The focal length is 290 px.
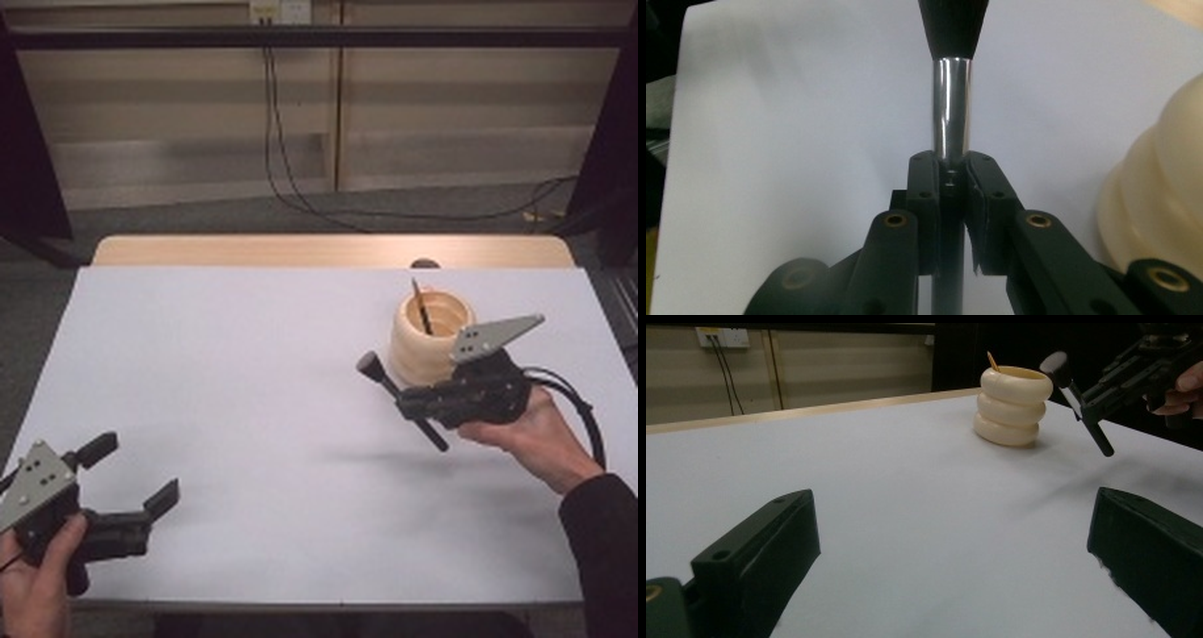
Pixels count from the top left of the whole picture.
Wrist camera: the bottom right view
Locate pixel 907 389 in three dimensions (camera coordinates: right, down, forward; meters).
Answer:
(-0.107, -0.595, 1.849)

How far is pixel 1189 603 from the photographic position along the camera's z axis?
0.064 meters

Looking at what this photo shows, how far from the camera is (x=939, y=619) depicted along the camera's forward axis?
0.186 m

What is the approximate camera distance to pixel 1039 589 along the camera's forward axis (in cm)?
21.2

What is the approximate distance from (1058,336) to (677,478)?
3.845ft

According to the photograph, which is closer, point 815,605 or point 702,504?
point 815,605

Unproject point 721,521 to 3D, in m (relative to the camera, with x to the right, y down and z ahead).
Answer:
(-0.170, 0.034, 0.237)

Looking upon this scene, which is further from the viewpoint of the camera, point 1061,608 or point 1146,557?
point 1061,608

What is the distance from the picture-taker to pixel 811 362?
1435 millimetres

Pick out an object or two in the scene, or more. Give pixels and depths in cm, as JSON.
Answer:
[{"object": "held brush", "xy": [1058, 366], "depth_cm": 27.4}, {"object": "cup", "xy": [1013, 404], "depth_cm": 39.1}]

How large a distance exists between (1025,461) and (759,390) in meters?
1.389

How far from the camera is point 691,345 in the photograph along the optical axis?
43.87 inches

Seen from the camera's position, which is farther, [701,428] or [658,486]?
[701,428]

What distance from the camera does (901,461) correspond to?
0.355 metres

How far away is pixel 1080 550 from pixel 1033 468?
5.76 inches

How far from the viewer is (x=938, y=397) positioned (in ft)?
2.194

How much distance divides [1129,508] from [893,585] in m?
0.161

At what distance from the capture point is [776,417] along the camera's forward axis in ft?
1.581
